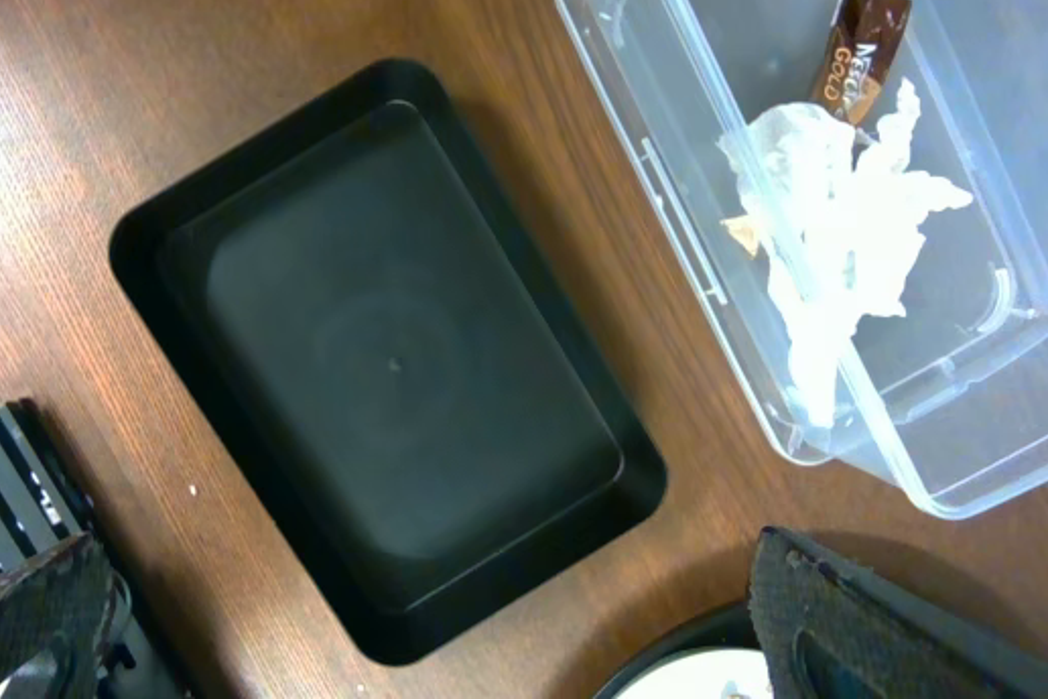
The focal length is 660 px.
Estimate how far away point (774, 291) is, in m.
0.35
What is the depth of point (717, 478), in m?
0.39
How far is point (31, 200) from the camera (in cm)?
35.4
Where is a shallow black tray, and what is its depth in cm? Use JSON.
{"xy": [350, 303], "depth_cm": 36.6}
